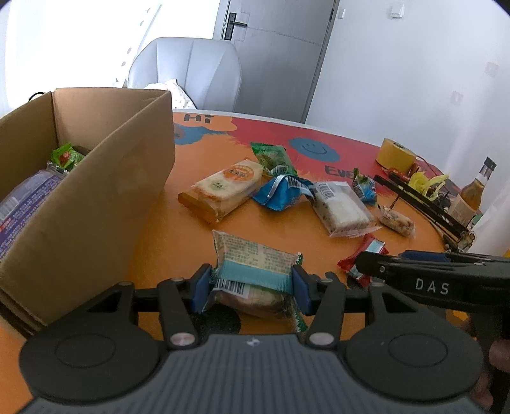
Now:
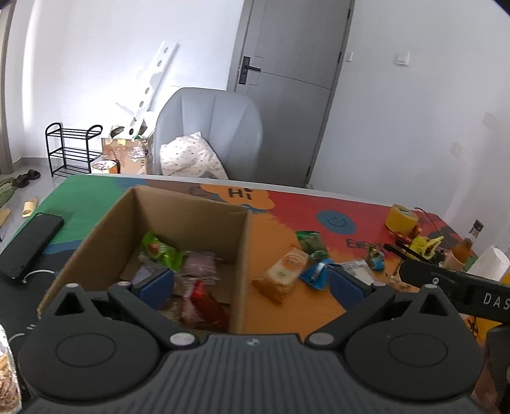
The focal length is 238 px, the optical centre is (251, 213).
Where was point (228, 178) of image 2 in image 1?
hidden
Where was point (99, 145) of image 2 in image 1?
hidden
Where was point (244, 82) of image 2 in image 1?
[230, 38]
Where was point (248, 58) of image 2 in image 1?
[234, 14]
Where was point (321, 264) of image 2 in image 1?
[280, 176]
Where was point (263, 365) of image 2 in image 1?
on the gripper
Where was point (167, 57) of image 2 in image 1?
[150, 17]
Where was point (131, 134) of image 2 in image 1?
hidden
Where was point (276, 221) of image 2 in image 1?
[234, 141]
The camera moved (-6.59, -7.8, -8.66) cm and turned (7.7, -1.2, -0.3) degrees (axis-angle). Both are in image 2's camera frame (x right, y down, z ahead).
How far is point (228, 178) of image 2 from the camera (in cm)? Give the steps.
Same point in image 1: hidden, so can't triangulate
Estimated depth ~ 106.3 cm
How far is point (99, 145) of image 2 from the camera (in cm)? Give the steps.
Same point in image 1: hidden, so can't triangulate
Estimated depth ~ 158.2 cm
